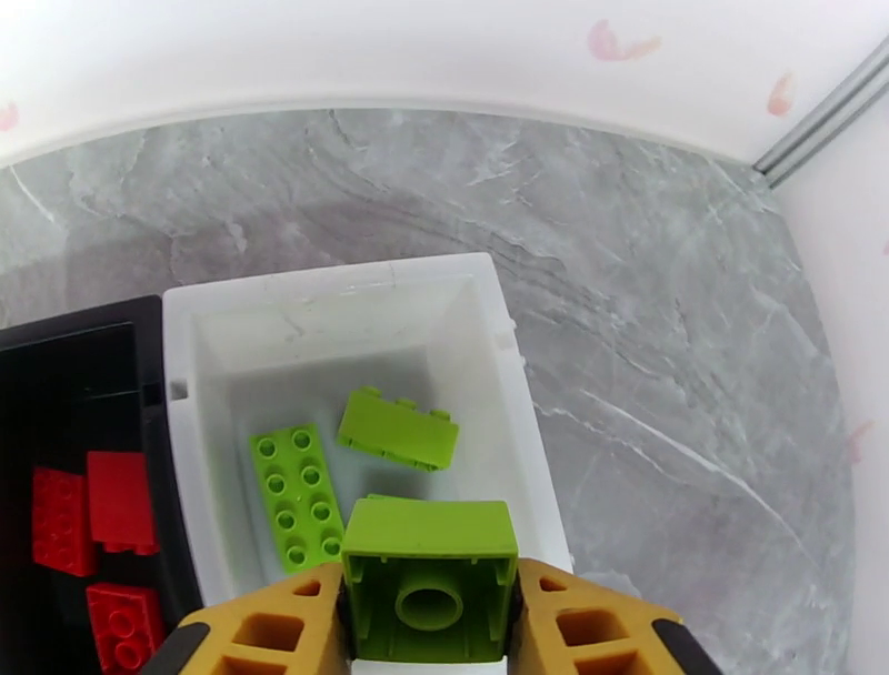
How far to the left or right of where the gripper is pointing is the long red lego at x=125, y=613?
left by 135 mm

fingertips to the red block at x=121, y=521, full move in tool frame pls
left by 128 mm / down by 44 mm / forward by 41 mm

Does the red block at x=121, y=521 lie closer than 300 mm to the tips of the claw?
yep

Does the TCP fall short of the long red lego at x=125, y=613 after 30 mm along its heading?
nope

